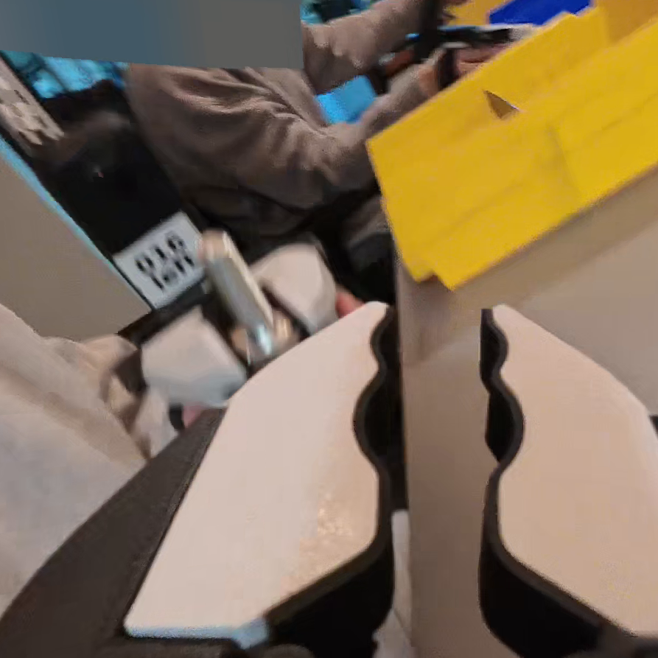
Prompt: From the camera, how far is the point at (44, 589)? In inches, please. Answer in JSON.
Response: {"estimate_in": 2.9}

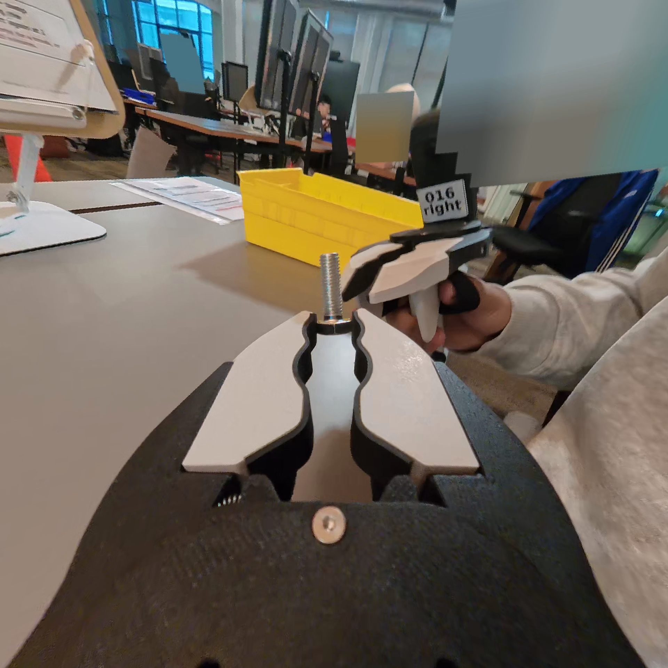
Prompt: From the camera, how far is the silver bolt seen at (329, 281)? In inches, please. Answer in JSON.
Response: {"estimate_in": 5.1}

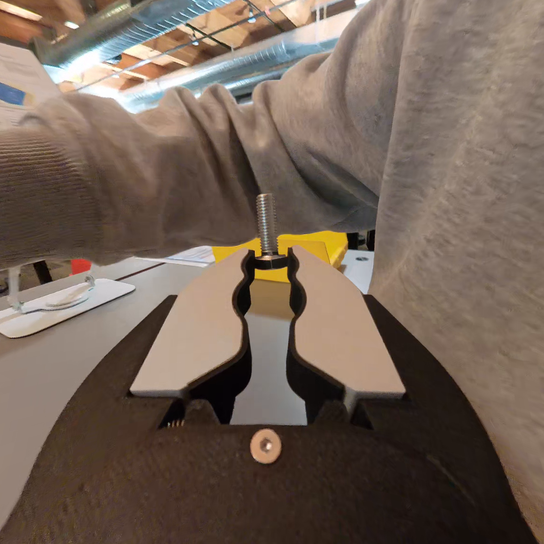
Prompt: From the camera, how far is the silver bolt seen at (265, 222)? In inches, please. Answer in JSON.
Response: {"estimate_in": 5.1}

